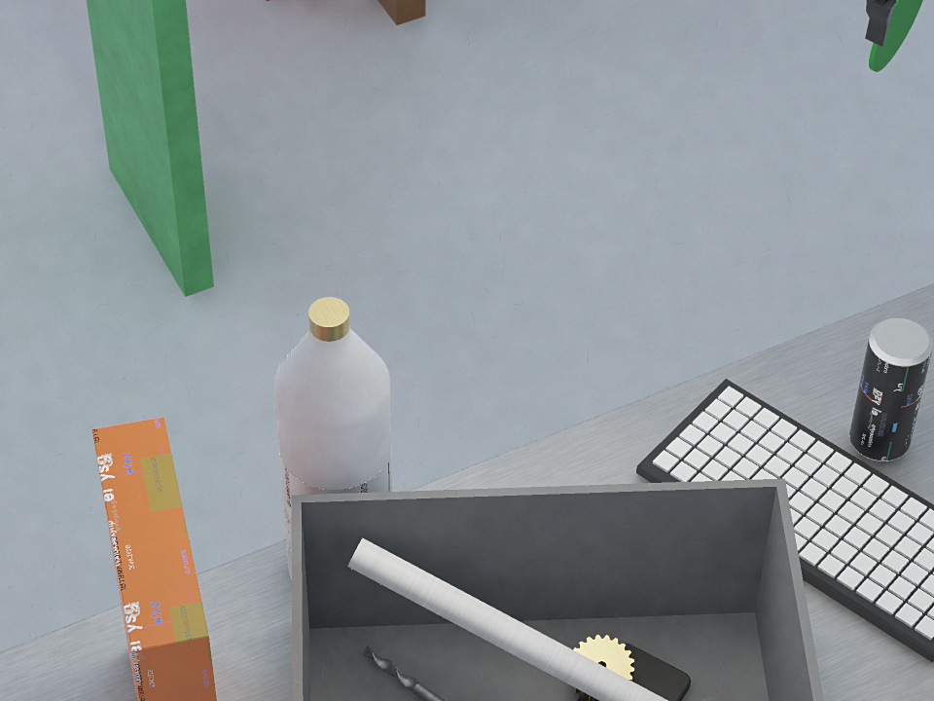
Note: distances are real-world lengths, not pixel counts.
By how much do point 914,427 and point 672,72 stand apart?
1560 mm

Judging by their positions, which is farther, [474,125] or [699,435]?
[474,125]

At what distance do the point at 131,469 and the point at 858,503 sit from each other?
0.655m

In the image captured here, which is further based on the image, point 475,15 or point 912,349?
point 475,15

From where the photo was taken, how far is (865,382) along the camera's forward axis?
2.044m

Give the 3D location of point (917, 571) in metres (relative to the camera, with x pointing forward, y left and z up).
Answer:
(2.003, -0.372, -0.183)

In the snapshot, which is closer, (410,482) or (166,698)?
(166,698)

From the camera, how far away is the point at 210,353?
10.496 ft

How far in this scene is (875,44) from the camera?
1.960 meters

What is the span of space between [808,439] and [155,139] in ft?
4.171

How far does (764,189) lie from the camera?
134.40 inches

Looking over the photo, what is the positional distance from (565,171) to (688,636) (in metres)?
1.537

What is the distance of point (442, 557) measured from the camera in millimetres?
1912

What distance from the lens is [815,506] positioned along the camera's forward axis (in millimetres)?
2047

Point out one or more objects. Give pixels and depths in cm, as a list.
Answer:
- box [154,564]: 167.3 cm

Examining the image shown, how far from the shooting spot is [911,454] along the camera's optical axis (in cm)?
210.7

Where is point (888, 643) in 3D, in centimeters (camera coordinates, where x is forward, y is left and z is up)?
(197.6, -34.3, -23.8)

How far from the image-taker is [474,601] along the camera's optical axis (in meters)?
1.856
